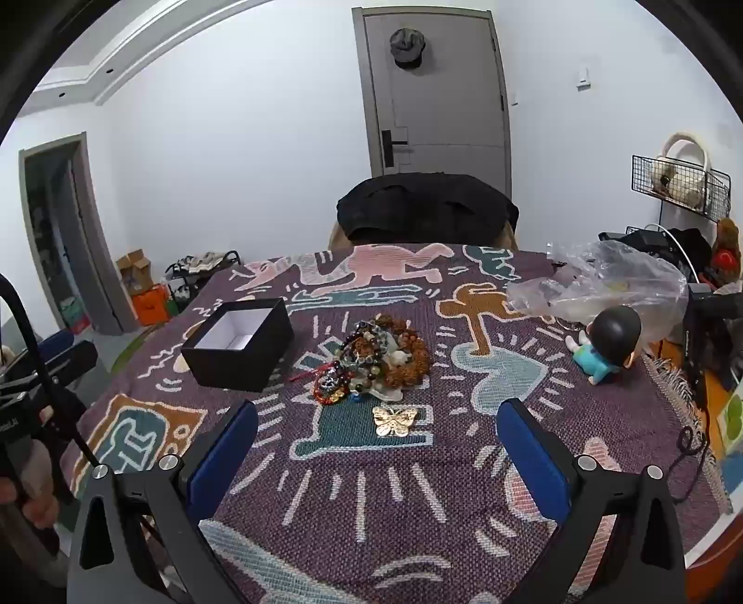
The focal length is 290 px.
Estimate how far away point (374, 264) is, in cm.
56.1
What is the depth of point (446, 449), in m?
0.21
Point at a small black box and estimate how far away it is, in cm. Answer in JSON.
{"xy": [241, 332], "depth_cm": 40.4}
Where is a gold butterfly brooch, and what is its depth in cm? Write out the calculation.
Pixel: (390, 422)
Edges: (374, 421), (412, 423)
Size in pixels = sqrt((412 - 374)^2 + (423 - 421)^2) = 38 px
Real size: about 3.5 cm
Depth = focal length * real size / size in pixels = 290 * 3.5 / 38 = 26.7 cm
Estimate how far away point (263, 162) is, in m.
1.56
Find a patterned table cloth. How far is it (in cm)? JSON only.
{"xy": [329, 512], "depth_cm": 17.9}
